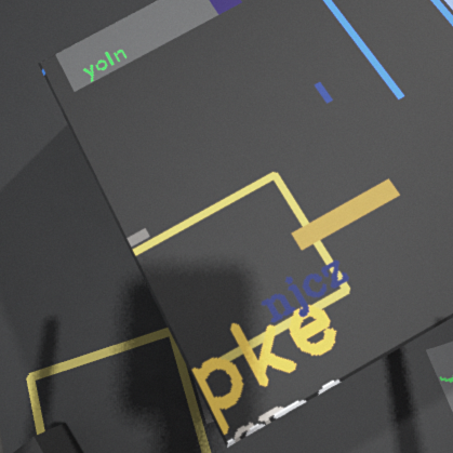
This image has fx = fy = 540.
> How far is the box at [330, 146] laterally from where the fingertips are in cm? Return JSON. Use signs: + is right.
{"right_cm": 2.8}
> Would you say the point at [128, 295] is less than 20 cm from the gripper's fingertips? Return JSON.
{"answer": true}
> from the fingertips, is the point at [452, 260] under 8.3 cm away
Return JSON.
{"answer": true}
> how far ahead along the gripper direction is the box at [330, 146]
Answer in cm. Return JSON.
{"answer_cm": 5.5}
